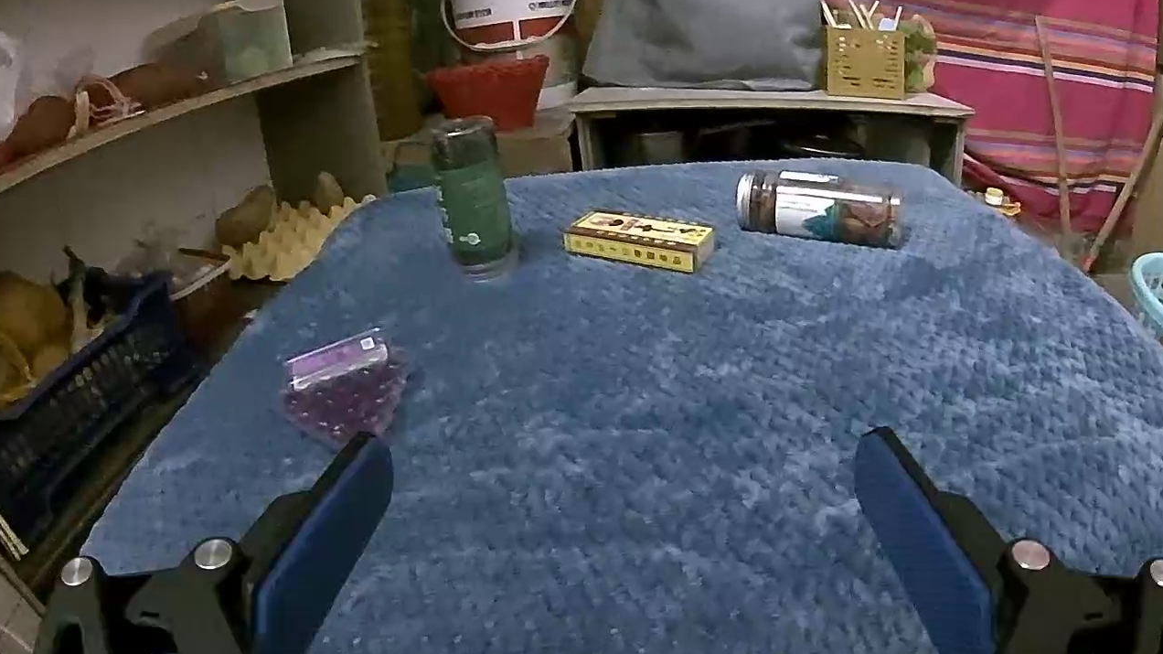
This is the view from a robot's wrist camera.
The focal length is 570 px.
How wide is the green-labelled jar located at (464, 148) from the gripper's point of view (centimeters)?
About 5.3 cm across.

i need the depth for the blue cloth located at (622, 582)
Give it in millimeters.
It's 202 mm away.

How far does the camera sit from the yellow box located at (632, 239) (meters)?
0.468 m, roughly.

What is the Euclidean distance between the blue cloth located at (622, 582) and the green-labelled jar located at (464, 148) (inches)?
Best guess: 13.1 in.

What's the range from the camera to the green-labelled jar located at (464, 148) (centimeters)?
That's 41.8 cm.

